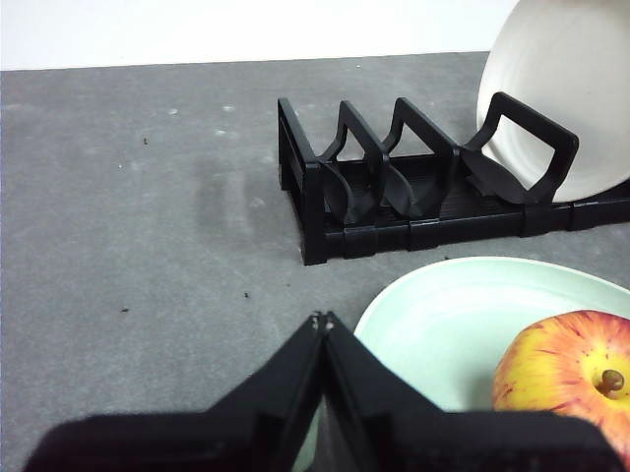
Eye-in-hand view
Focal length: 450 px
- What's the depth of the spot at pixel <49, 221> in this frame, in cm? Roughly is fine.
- The camera is 34 cm from the spot at pixel <49, 221>.
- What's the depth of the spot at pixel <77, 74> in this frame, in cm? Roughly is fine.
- The camera is 62 cm from the spot at pixel <77, 74>.
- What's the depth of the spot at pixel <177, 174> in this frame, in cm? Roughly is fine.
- The camera is 41 cm from the spot at pixel <177, 174>.
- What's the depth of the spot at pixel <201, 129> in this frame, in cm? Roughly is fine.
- The camera is 49 cm from the spot at pixel <201, 129>.
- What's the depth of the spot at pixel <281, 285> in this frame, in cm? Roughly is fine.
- The camera is 29 cm from the spot at pixel <281, 285>.
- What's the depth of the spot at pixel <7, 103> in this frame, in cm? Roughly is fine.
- The camera is 53 cm from the spot at pixel <7, 103>.
